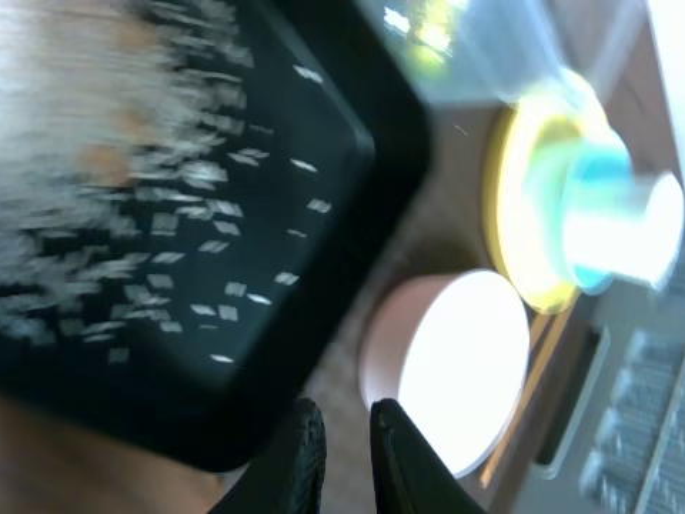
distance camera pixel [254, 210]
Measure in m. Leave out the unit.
0.212

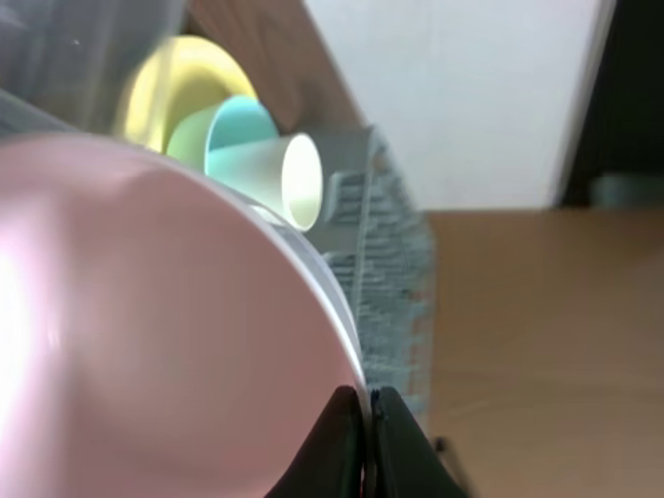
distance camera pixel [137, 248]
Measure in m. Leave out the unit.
0.122

